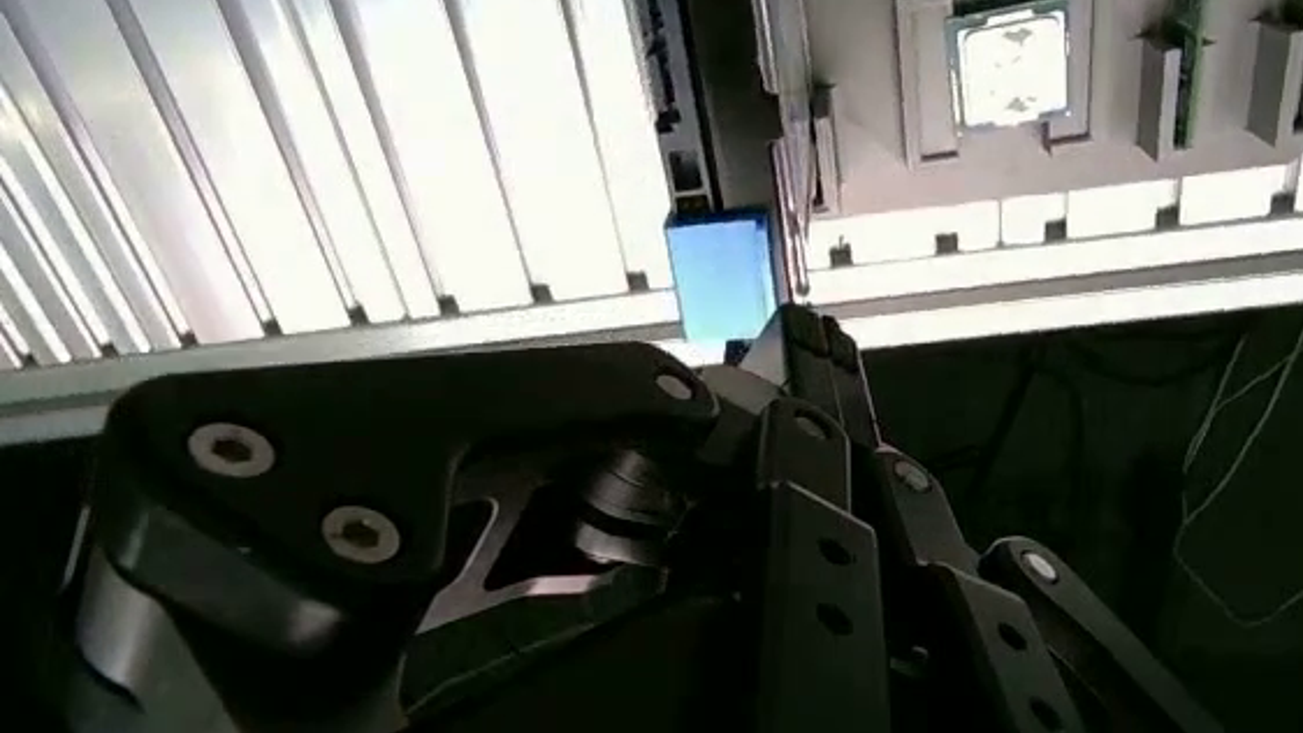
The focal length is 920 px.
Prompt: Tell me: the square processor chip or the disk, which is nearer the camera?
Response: The disk.

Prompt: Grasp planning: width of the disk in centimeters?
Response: 2.1 centimeters.

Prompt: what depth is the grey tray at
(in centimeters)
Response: 31.8 centimeters.

